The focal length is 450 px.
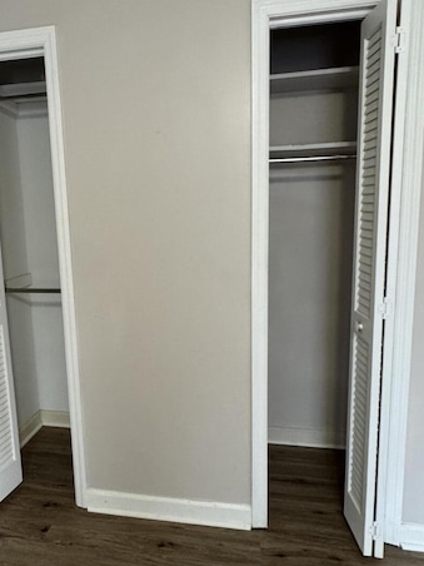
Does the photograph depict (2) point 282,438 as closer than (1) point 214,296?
No

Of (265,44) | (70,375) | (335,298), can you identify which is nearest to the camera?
(265,44)

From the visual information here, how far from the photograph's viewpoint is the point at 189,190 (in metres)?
1.92

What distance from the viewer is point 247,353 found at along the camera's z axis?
2.01m

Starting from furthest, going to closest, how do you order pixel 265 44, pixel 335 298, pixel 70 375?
pixel 335 298
pixel 70 375
pixel 265 44

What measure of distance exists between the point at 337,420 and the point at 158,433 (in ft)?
4.14

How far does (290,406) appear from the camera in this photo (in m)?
2.92

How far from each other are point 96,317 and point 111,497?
90 cm

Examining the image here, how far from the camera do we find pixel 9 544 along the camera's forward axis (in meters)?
1.97

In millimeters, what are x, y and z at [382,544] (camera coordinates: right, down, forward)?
(683, 1069, 1977)

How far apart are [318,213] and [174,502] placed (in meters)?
1.72

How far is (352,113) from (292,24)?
0.92 m

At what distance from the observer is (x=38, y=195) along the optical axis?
2.85m

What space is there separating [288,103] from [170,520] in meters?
2.30

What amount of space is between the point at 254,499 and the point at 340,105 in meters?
2.10

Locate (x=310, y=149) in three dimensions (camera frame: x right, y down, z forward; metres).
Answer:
(0.50, -0.70, 2.42)

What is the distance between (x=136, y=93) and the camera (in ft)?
6.14

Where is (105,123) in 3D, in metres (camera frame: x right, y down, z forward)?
(-0.46, -0.69, 1.90)

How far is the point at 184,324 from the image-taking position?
2014mm

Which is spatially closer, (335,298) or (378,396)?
(378,396)

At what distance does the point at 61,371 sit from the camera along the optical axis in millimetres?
3034

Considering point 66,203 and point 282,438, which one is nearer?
point 66,203

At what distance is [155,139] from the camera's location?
74.6 inches
